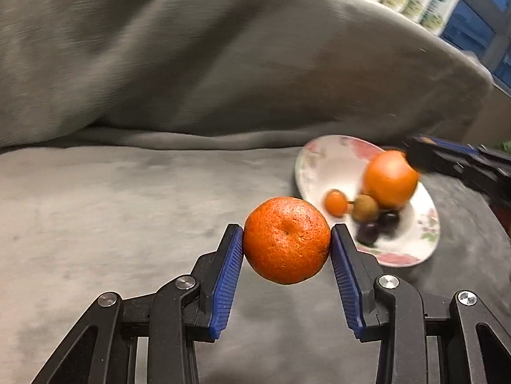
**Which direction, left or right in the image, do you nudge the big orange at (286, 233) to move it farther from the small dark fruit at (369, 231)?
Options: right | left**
left

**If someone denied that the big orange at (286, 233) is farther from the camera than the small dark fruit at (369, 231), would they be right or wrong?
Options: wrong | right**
right

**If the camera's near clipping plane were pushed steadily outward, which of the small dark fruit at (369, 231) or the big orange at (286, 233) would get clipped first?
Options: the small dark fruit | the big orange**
the big orange

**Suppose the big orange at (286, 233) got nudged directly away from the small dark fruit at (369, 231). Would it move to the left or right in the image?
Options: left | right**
left

